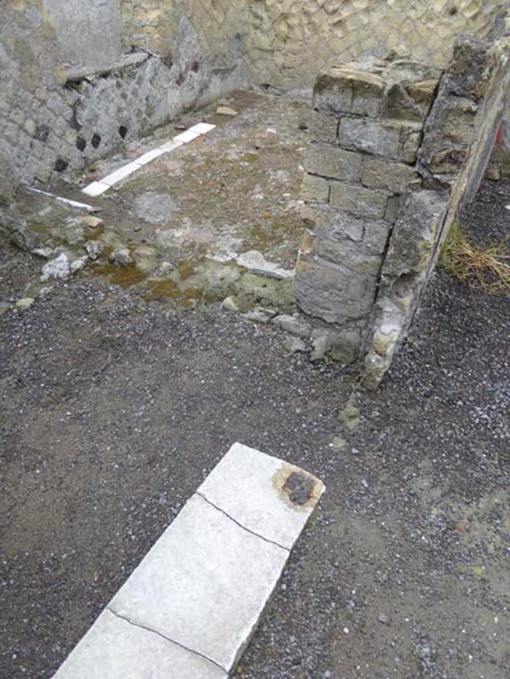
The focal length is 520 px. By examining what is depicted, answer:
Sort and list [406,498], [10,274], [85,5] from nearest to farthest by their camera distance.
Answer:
[406,498], [10,274], [85,5]

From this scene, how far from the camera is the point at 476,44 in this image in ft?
7.97

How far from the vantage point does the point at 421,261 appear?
2.97 meters

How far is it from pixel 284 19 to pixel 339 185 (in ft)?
18.3

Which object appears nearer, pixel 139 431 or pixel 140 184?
pixel 139 431

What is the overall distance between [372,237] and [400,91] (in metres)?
0.80

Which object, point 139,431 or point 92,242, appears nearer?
point 139,431

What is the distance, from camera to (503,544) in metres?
2.64

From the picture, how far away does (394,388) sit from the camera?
11.1ft

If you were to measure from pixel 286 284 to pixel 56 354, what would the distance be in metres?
1.78

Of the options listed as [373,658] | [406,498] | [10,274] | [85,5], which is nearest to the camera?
[373,658]

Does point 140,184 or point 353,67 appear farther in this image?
point 140,184

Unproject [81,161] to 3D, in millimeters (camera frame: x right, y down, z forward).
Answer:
(-1888, -1935, 5695)

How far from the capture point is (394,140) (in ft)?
9.09

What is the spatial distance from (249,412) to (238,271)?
146 cm

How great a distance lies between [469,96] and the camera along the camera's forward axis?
99.8 inches

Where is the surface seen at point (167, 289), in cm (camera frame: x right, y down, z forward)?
(-70, -40, 418)

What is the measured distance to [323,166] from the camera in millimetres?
3025

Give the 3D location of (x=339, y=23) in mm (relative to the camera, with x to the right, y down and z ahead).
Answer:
(1153, -4291, 7117)

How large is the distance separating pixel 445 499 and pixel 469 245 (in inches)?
104

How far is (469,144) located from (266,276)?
194cm

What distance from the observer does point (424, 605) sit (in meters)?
2.42

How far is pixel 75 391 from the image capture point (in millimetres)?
3385
